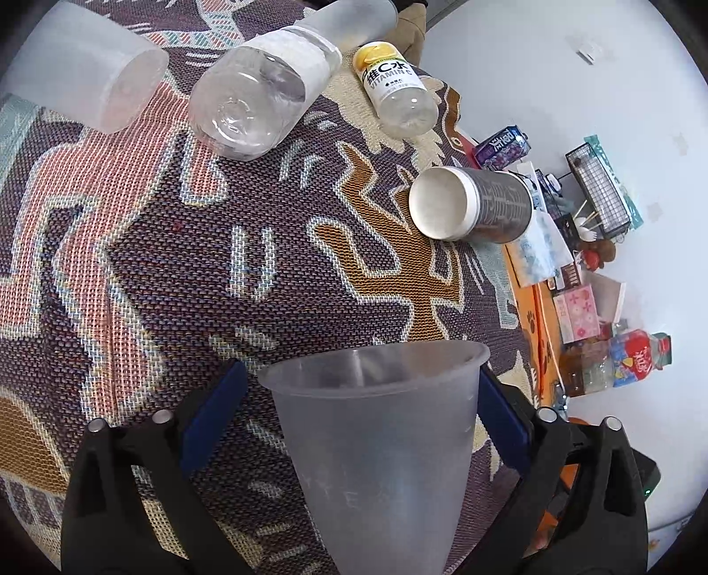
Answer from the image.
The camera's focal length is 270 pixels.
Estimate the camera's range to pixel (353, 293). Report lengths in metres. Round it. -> 0.17
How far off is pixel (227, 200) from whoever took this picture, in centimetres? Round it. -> 13
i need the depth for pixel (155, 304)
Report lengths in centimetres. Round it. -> 10
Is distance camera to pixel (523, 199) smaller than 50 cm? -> Yes.
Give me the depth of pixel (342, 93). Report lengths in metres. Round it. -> 0.24
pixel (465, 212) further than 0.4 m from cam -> No.
